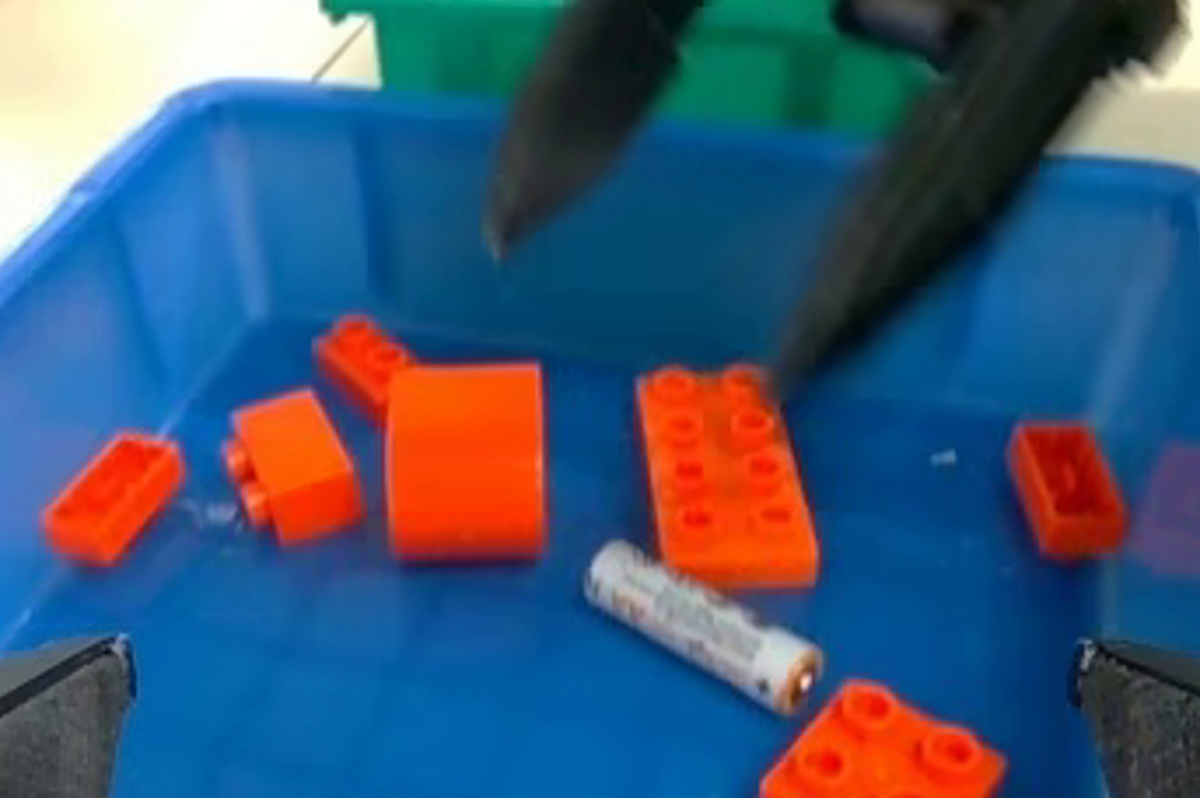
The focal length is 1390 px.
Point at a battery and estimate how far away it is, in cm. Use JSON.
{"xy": [683, 617], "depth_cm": 25.1}
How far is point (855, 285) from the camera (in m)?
0.192
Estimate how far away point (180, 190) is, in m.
0.314
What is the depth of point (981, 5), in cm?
20.7
